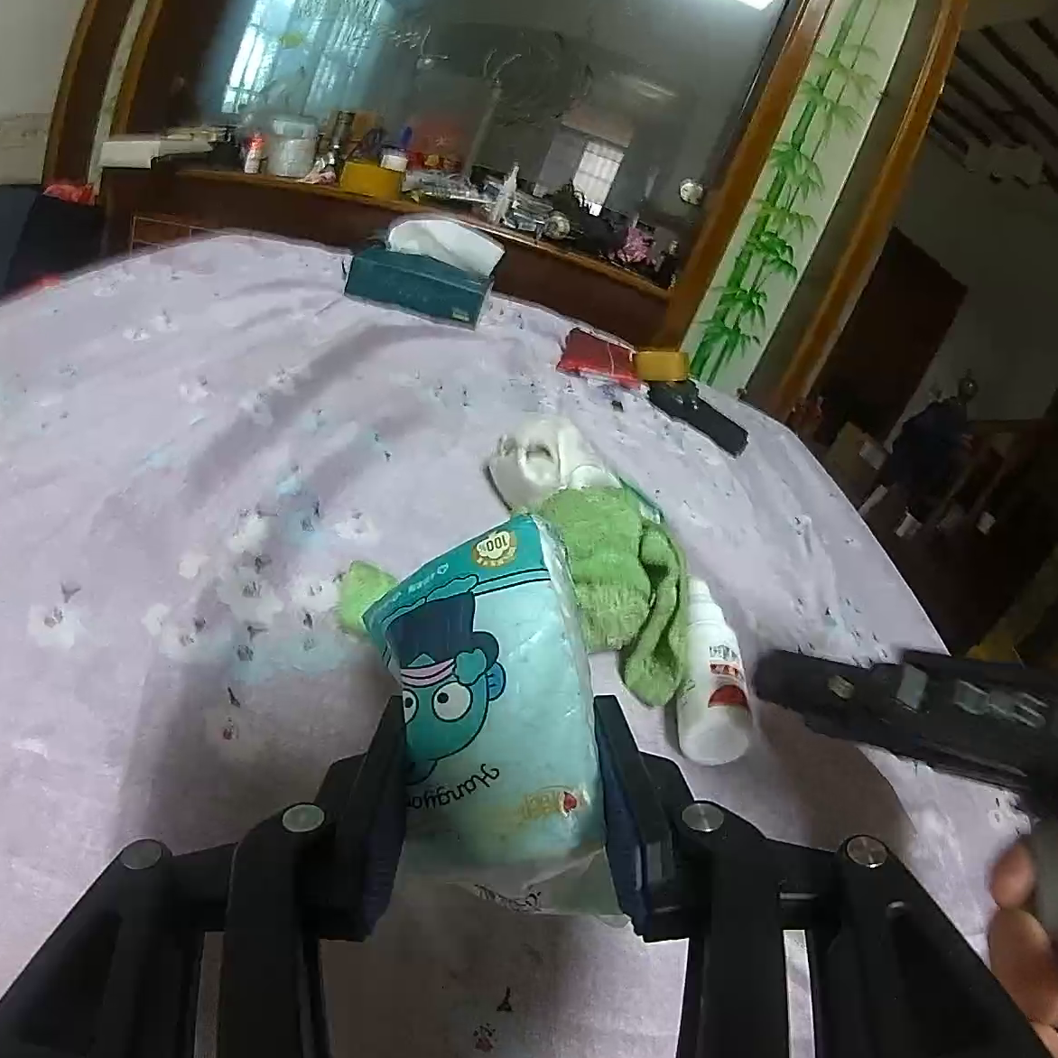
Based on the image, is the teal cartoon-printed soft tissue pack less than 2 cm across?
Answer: No
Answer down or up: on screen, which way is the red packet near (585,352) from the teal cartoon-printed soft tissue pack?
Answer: Up
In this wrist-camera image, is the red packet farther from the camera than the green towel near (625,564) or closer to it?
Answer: Farther
